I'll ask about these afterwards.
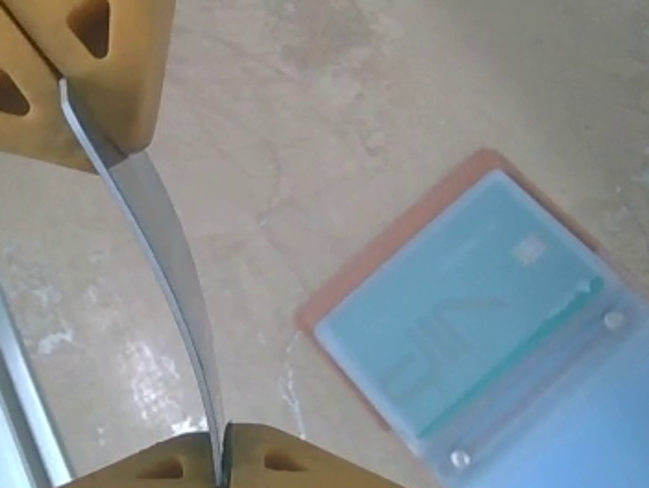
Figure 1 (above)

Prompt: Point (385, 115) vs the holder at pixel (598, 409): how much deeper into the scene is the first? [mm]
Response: 51

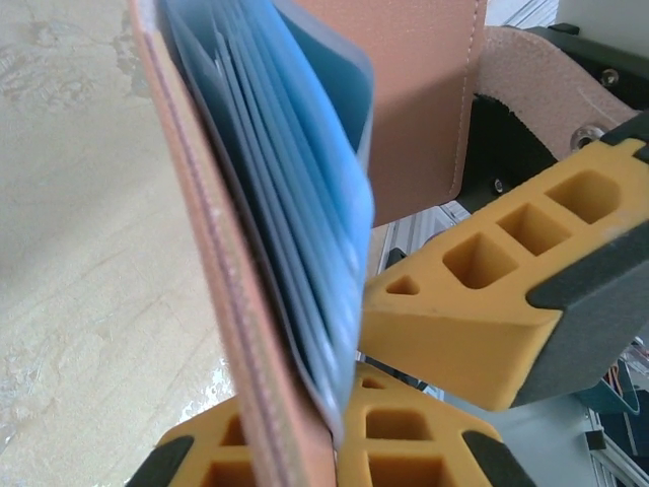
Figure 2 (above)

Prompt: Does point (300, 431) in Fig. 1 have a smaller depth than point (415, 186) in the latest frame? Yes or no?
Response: No.

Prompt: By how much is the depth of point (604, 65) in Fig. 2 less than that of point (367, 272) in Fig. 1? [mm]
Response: 203

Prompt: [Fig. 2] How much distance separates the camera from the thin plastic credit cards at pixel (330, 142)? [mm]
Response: 55

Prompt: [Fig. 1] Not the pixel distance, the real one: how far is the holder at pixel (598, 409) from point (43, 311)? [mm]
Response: 234

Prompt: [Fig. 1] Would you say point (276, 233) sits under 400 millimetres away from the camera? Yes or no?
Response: Yes.

